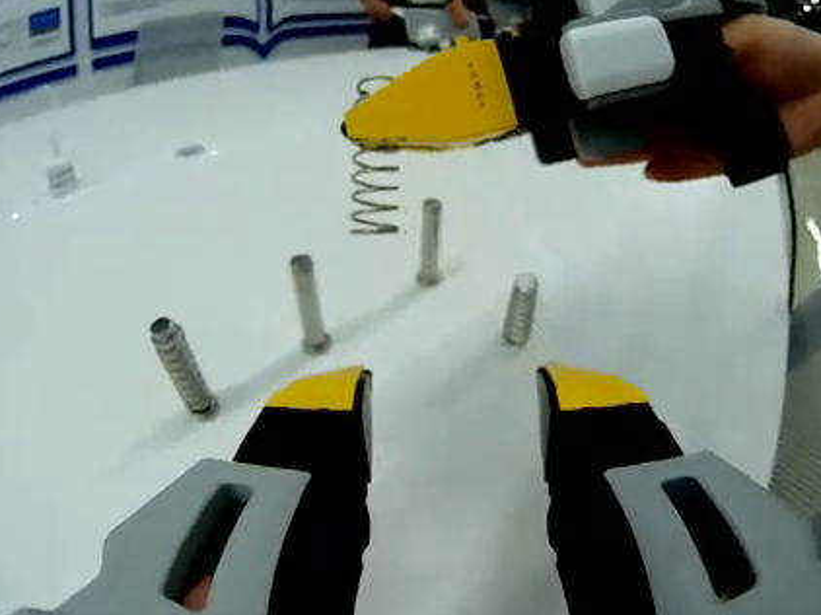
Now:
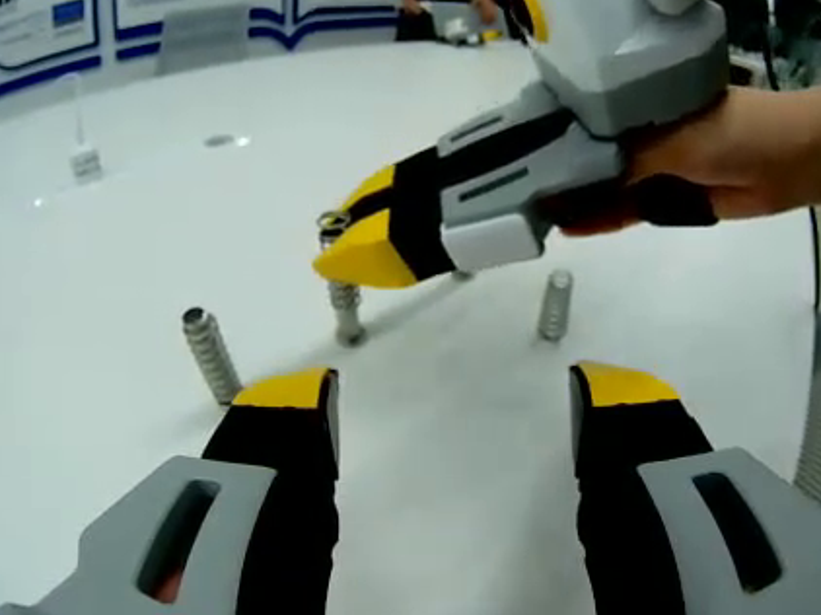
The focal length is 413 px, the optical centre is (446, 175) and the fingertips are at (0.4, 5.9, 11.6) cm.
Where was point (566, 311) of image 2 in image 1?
[531, 315]
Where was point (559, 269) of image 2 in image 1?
[524, 273]
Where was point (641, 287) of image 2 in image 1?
[608, 288]
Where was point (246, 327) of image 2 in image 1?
[214, 337]
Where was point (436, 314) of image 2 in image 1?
[401, 320]
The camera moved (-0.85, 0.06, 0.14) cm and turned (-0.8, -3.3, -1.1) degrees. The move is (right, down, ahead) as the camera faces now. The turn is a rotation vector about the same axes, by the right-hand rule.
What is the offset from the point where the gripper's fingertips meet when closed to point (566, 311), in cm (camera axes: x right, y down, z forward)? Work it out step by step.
Same point in image 1: (531, 315)
Lens distortion: too large to triangulate
Estimated depth ≈ 22.6 cm
Right of the camera ≈ 7.0 cm
Down from the camera ≈ 7.9 cm
Offset = (right, down, depth) - fingertips = (7.0, 7.9, 22.6) - (0.4, 5.9, 11.6) = (6.6, 2.0, 11.0) cm
Would closing now pinch that exact spot? no
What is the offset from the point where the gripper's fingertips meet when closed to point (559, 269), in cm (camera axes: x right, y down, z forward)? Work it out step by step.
Same point in image 1: (524, 273)
Lens distortion: too large to triangulate
Estimated depth ≈ 25.9 cm
Right of the camera ≈ 7.4 cm
Down from the camera ≈ 6.1 cm
Offset = (right, down, depth) - fingertips = (7.4, 6.1, 25.9) - (0.4, 5.9, 11.6) = (7.0, 0.2, 14.3) cm
Would closing now pinch that exact spot? no
